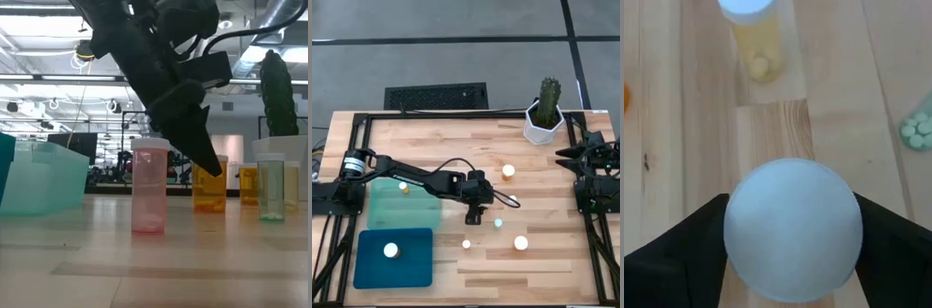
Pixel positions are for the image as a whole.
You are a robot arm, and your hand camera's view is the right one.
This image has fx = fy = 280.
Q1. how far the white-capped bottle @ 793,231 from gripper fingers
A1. 24 millimeters

